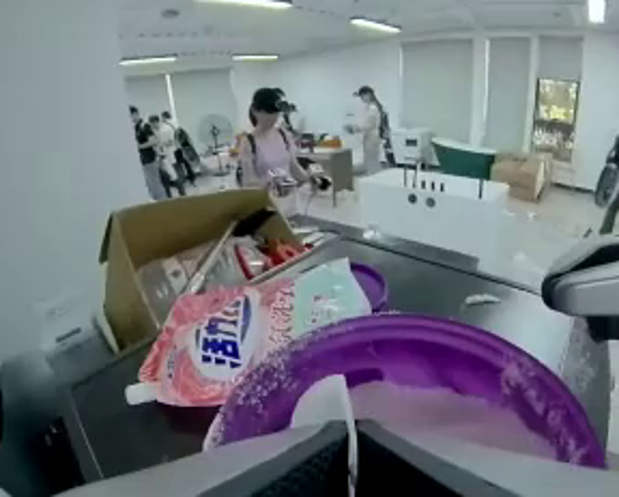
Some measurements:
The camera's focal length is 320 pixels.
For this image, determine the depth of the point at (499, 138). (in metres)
4.553 m
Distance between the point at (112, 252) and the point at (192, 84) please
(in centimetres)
513.4 cm
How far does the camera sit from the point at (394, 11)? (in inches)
160.5 in
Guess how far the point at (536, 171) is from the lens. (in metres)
3.693 m
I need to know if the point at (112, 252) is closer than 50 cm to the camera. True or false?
False
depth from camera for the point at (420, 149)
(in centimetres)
540.4 cm
